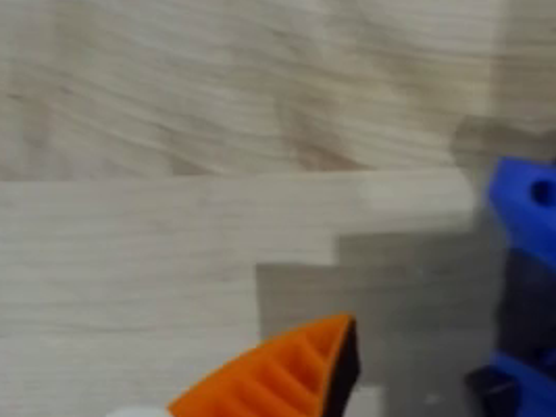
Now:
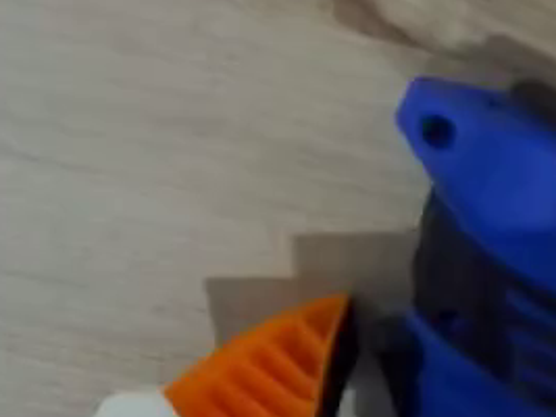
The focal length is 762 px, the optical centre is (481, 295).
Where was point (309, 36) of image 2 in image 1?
[283, 183]
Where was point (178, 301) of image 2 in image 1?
hidden
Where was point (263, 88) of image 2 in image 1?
[260, 231]
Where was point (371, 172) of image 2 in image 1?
[359, 273]
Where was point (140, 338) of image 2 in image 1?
out of view
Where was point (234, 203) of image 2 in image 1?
[262, 325]
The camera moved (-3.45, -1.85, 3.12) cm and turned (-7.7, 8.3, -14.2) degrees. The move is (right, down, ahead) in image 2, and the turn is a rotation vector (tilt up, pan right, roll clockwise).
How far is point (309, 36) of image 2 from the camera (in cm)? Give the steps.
Match in image 1: (283, 183)
Lens distortion: small
With the camera's turn undone = (283, 183) rotated by (7.7, -8.3, 14.2) degrees = (202, 4)
Parallax in x = 202 - 309 = -107 px
Pixels from centre = 202 - 481 = -279 px
Depth = (focal length * move right - pixels from centre * move ahead) / parallax = (762 * (-3.45) - (-279) * 3.12) / (-107) = (-2628.9 - (-870.48)) / (-107) = -1758.42 / (-107) = 16.4 cm
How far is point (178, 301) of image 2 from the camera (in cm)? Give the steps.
Match in image 1: hidden, so can't triangulate
Estimated depth ≈ 19.6 cm
